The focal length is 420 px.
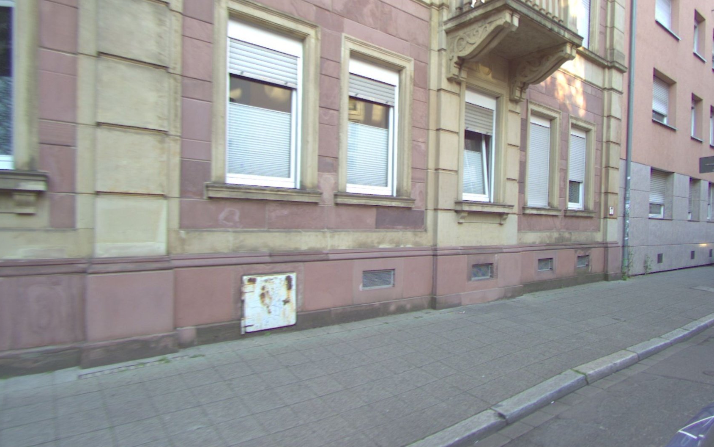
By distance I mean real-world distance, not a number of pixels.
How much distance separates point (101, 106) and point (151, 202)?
3.02ft

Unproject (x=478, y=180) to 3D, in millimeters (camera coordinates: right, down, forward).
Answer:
(2205, -758, 7605)

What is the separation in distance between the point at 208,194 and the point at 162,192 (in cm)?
51

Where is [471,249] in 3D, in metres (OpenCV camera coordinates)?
(1.90, 0.41, 6.94)

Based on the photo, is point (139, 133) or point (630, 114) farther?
point (630, 114)

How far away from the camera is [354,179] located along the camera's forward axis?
6.08 m

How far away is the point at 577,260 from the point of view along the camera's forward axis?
934 centimetres

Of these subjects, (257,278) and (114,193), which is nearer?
(114,193)

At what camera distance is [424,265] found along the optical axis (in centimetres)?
640

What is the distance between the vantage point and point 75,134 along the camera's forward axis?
3798 millimetres

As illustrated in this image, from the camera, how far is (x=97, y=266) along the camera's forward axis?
376 cm

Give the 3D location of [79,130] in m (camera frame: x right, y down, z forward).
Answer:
(-2.52, -0.81, 3.79)

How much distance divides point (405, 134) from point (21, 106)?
178 inches

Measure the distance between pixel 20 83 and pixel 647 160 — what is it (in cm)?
1359

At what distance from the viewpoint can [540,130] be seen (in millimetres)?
8841

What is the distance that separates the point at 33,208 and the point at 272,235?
2.24 meters

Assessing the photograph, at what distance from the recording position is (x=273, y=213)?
5.01 metres

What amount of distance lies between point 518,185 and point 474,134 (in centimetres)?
126

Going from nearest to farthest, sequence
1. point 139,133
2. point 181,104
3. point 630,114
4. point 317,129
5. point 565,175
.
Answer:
point 139,133
point 181,104
point 317,129
point 565,175
point 630,114

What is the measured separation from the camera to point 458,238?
6.82 meters

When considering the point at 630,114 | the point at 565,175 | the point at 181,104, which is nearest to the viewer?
the point at 181,104

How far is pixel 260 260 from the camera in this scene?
4812 mm

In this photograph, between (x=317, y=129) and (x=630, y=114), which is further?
(x=630, y=114)
